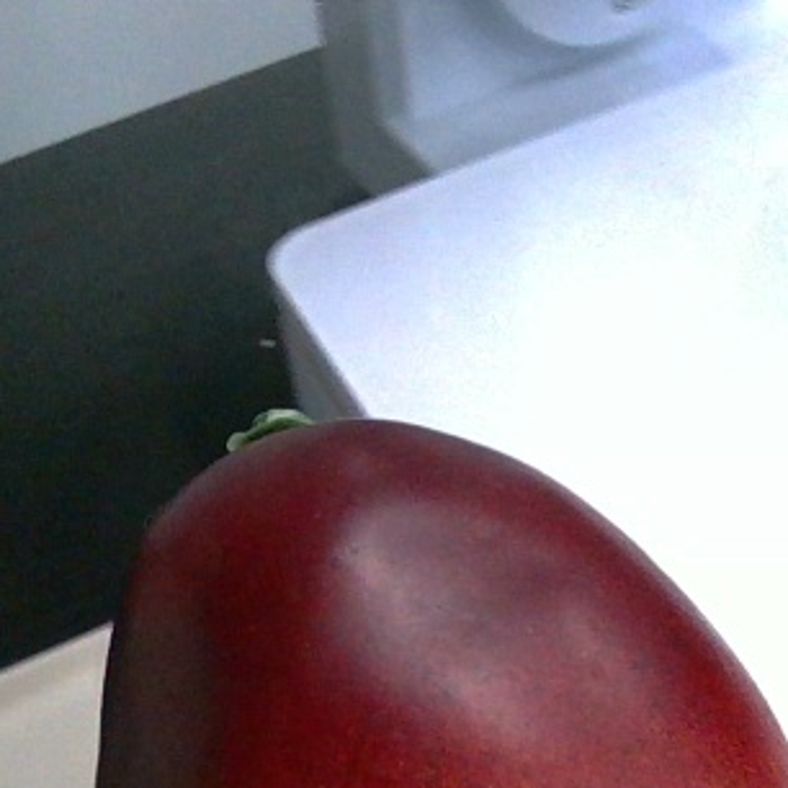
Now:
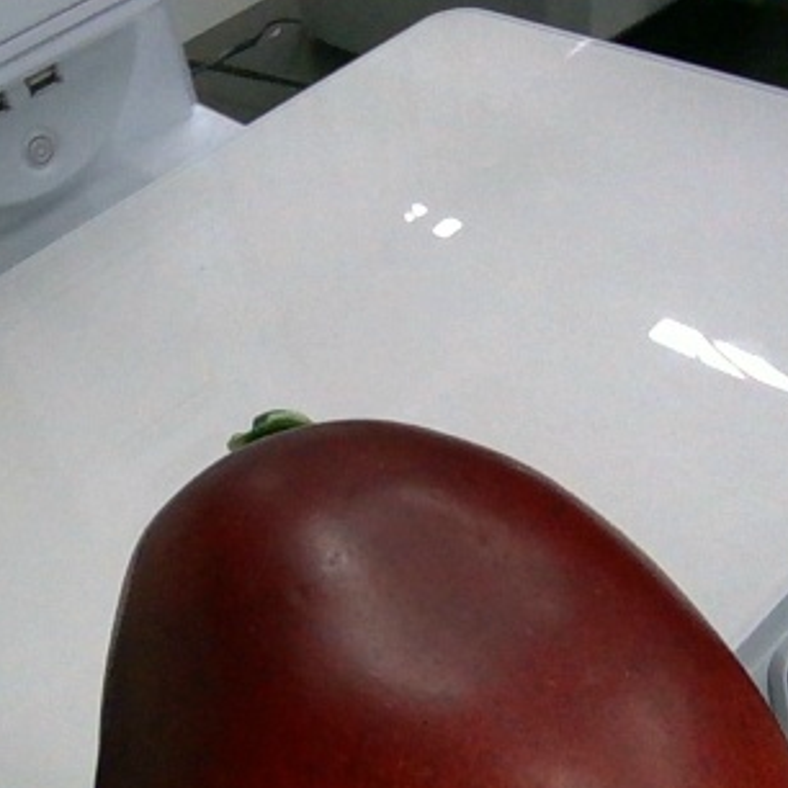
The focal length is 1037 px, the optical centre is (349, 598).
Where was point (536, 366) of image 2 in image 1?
out of view
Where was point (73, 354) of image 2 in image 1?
[662, 218]
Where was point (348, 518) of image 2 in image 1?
moved
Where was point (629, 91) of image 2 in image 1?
out of view
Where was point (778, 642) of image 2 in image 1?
out of view
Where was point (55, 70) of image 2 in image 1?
out of view
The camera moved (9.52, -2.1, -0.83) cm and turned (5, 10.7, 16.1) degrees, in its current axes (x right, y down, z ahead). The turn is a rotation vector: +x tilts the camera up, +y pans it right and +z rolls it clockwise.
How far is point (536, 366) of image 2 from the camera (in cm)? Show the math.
Match in image 1: out of view, so can't triangulate
Depth by eye ≈ 29.6 cm
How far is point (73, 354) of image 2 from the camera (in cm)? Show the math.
Match in image 1: (662, 218)
Lens distortion: small
With the camera's turn undone = (662, 218) rotated by (-5, -10.7, -16.1) degrees = (359, 285)
Disparity in x = 359 − 73 = 286 px
Pixels from centre = 359 − 349 = 10 px
Depth = (focal length × move right − pixels from centre × move ahead) / disparity = (1037 × 9.52 − 10 × (-0.83)) / 286 = (9872.24 − (-8.3)) / 286 = 9880.54 / 286 = 34.5 cm
